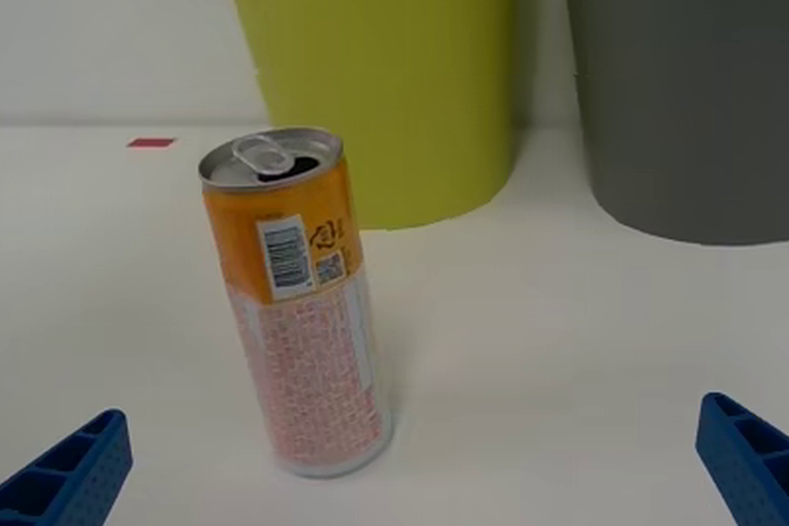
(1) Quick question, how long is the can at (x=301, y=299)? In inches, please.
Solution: 5.4 in
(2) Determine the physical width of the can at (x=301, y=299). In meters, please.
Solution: 0.049 m
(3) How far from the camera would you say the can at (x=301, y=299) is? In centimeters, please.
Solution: 26.8 cm
